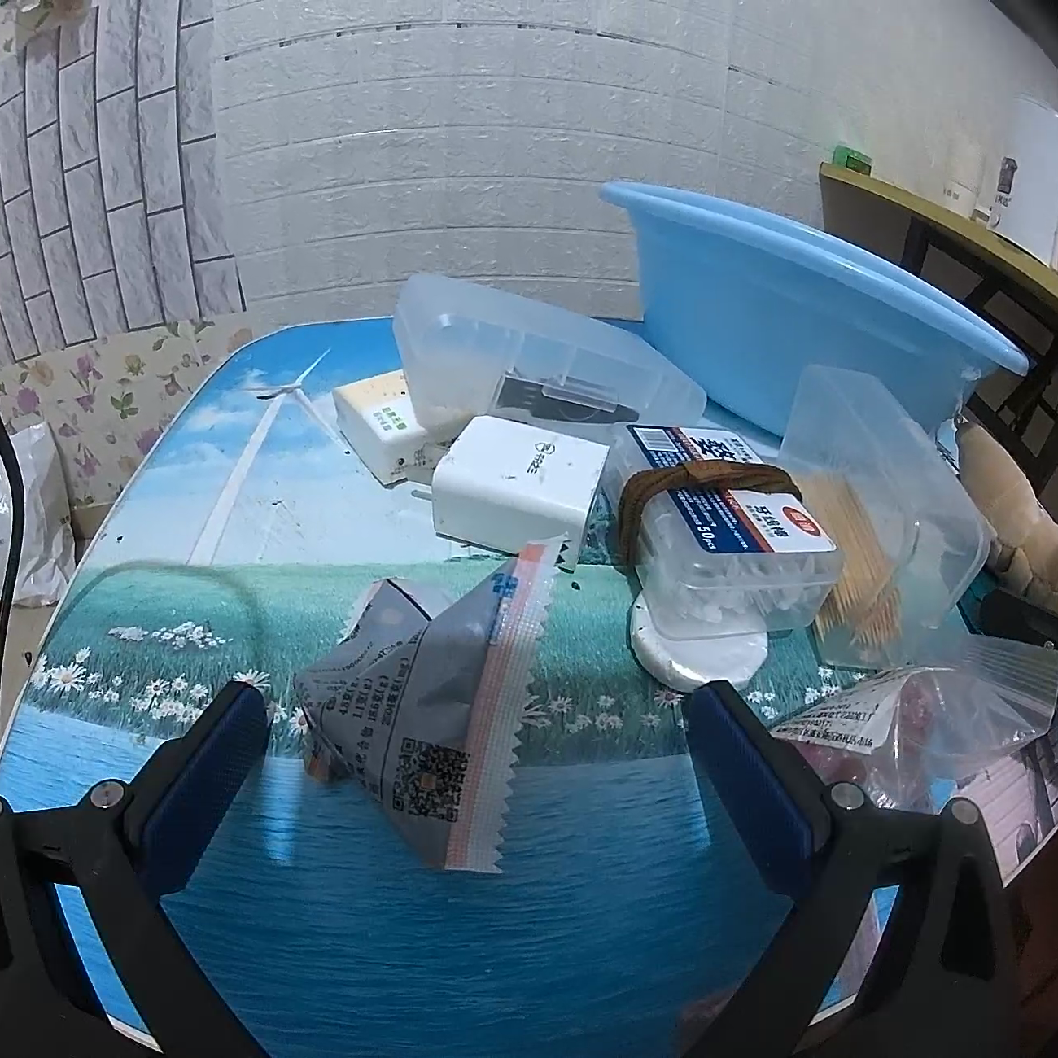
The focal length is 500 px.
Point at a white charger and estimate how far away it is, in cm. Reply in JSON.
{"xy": [514, 488], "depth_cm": 13.4}
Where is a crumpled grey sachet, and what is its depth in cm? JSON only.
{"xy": [429, 717], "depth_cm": 8.2}
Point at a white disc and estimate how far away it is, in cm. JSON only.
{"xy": [701, 652], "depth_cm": 11.4}
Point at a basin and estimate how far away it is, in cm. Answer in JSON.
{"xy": [783, 301], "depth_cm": 14.4}
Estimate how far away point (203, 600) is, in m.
0.137
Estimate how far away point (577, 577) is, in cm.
14.4
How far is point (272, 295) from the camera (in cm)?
61.8
